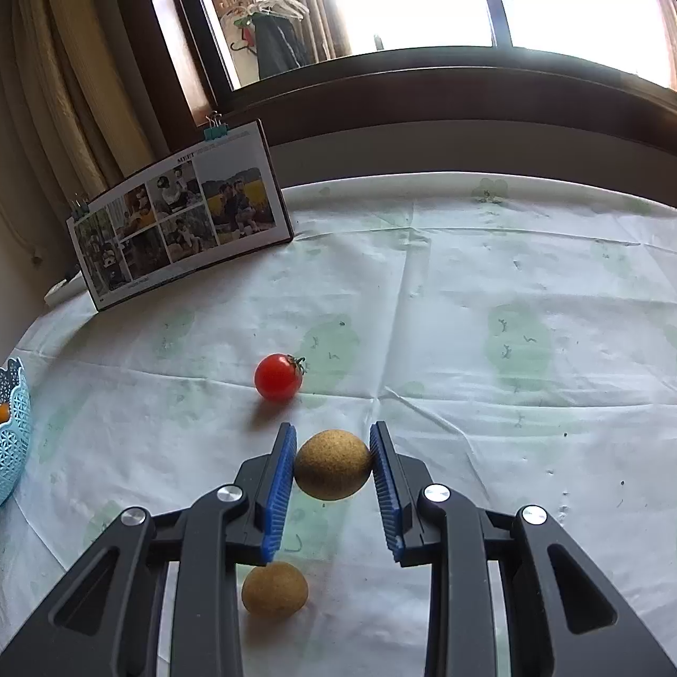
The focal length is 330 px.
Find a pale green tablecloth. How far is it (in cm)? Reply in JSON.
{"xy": [521, 328], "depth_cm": 18.0}
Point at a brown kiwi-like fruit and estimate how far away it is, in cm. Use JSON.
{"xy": [332, 464], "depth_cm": 10.8}
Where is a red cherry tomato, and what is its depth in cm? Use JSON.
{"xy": [278, 377], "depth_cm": 17.8}
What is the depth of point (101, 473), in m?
0.176
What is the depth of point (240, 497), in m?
0.074
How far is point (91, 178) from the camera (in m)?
0.558
